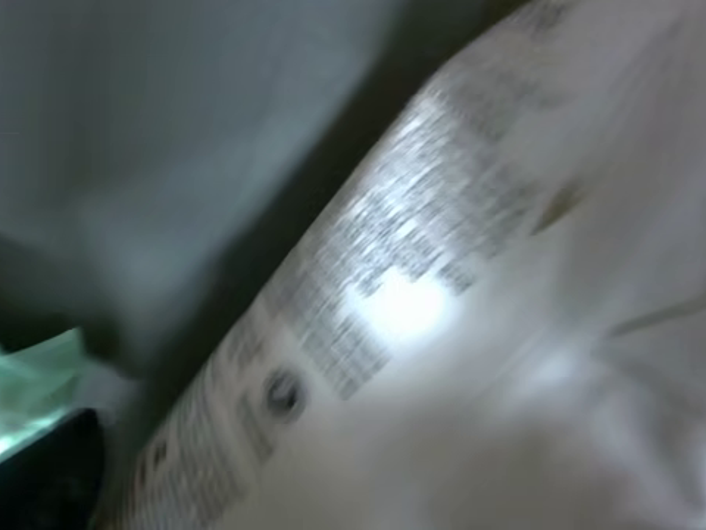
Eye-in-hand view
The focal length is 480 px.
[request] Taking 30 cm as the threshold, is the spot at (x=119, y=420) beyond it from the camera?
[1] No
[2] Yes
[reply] 1
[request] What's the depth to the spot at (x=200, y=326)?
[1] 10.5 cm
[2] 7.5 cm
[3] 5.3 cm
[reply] 1
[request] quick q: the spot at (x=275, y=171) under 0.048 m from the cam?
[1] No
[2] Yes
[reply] 1
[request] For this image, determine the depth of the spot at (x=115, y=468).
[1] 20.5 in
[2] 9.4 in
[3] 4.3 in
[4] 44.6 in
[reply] 3
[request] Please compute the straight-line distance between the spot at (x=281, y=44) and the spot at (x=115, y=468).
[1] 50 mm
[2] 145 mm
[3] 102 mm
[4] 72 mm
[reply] 3
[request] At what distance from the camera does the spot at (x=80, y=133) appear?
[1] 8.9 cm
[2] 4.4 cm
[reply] 1
